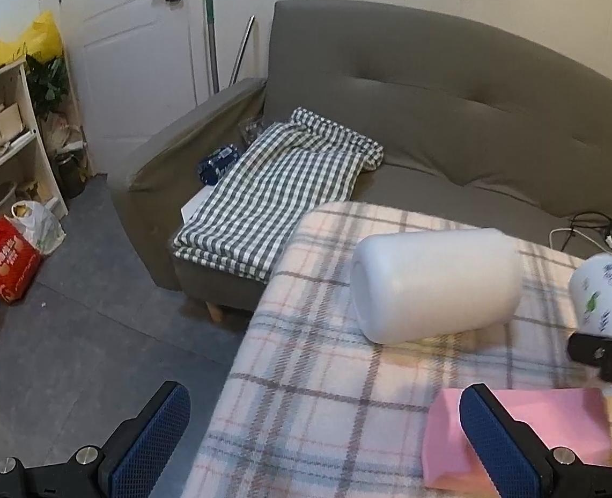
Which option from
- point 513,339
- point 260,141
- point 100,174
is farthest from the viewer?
point 100,174

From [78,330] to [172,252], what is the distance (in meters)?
0.53

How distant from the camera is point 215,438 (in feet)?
0.51

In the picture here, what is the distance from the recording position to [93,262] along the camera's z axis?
101.4 centimetres

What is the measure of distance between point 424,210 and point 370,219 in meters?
0.43

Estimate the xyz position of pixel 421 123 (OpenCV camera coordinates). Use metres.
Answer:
(0.290, -0.330, 0.770)

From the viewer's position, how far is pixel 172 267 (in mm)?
704

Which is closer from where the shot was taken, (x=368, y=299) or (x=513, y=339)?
(x=368, y=299)

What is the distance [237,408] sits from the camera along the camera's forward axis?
171 mm

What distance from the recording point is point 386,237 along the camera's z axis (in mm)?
189

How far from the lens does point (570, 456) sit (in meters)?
0.05

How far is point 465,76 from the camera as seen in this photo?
67.0 centimetres

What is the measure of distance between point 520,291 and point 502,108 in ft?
2.37

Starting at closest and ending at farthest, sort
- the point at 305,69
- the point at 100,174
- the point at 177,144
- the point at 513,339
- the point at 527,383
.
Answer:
the point at 527,383 < the point at 513,339 < the point at 177,144 < the point at 305,69 < the point at 100,174

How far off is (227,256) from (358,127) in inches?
20.22

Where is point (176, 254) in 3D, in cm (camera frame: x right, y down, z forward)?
(-24.2, 0.5, 58.3)

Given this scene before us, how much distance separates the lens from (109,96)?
3.923 feet

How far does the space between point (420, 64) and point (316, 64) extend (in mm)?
269

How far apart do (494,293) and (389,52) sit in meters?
0.76

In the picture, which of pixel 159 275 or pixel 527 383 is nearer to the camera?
pixel 527 383

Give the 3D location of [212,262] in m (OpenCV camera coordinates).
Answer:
(-0.167, 0.022, 0.572)

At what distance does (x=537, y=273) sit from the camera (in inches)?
10.37

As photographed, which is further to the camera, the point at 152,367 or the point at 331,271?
the point at 152,367
